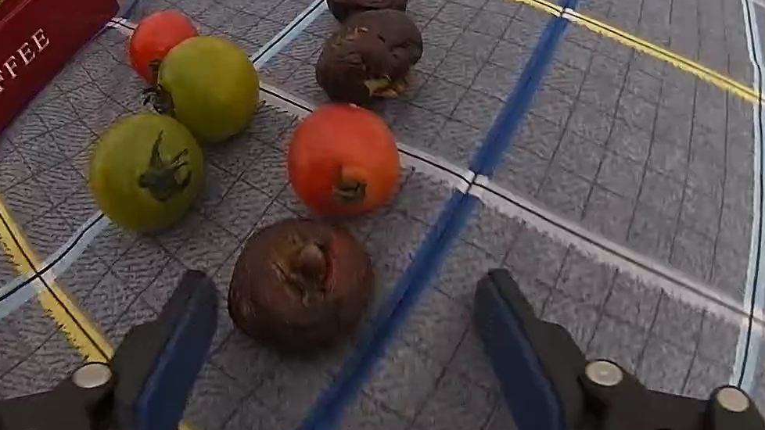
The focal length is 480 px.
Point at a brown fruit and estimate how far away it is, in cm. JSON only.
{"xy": [301, 281], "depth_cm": 11.2}
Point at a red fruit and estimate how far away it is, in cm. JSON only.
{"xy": [340, 155], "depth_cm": 12.8}
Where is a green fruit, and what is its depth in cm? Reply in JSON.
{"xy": [145, 176], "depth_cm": 12.9}
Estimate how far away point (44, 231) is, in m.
0.152
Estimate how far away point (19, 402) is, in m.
0.065
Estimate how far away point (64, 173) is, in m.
0.170
